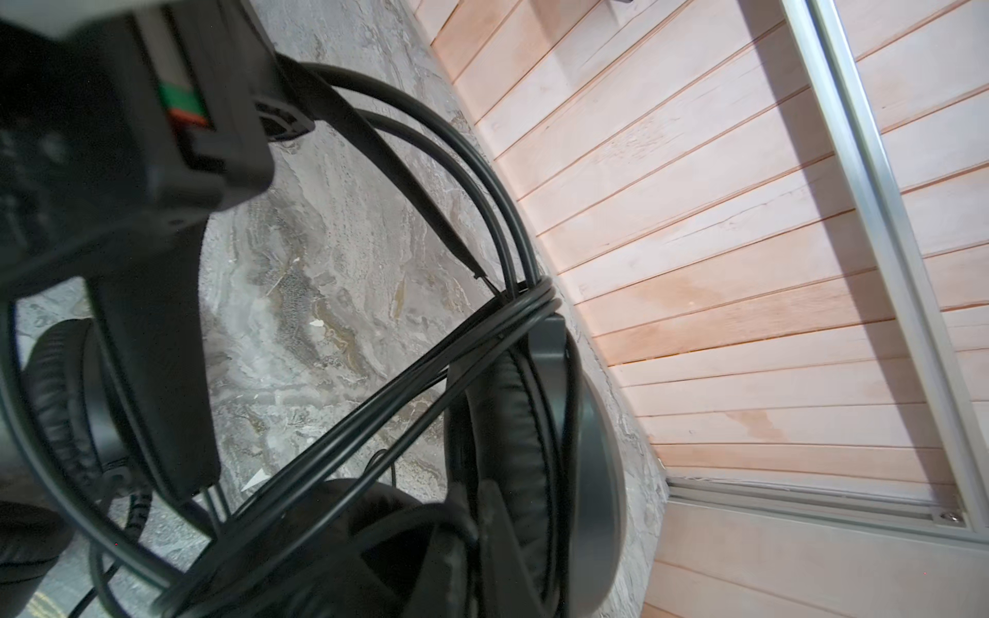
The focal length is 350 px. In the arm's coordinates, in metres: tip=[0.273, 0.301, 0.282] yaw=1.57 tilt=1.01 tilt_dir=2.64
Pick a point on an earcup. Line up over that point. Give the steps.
Earcup: at (63, 426)
Spot straight below the gripper: (276, 466)
Offset right in the image ≈ -0.112 m
Offset up in the image ≈ 0.023 m
Image right, in the arm's axes = (cos(yaw), sin(yaw)) = (cos(1.57), sin(1.57)) = (0.001, 1.000)
Image up, in the arm's axes = (-sin(yaw), cos(yaw)) = (-1.000, 0.001)
Move = offset right × image right + offset up × image up = -0.112 × (0.001, 1.000) + 0.023 × (-1.000, 0.001) = (-0.023, -0.112) m
New position = tip + move = (0.273, 0.301) + (-0.023, -0.112) = (0.250, 0.189) m
Distance to move = √((-0.023)² + (-0.112)²) = 0.114 m
Lined up before moving (within 0.02 m)? 0.114 ≥ 0.02, so no
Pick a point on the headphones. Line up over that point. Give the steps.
Headphones: at (430, 556)
Spot straight below the gripper: (276, 466)
Offset right in the image ≈ -0.021 m (measured parallel to the ground, though from here the point appears right of the landing spot)
Offset up in the image ≈ -0.006 m
Image right, in the arm's axes = (cos(yaw), sin(yaw)) = (cos(1.57), sin(1.57)) = (0.001, 1.000)
Image up, in the arm's axes = (-sin(yaw), cos(yaw)) = (-1.000, 0.001)
Move = offset right × image right + offset up × image up = -0.021 × (0.001, 1.000) + (-0.006) × (-1.000, 0.001) = (0.006, -0.021) m
New position = tip + move = (0.273, 0.301) + (0.006, -0.021) = (0.279, 0.280) m
Distance to move = √(0.006² + (-0.021)²) = 0.022 m
Lined up before moving (within 0.02 m)? 0.022 ≥ 0.02, so no
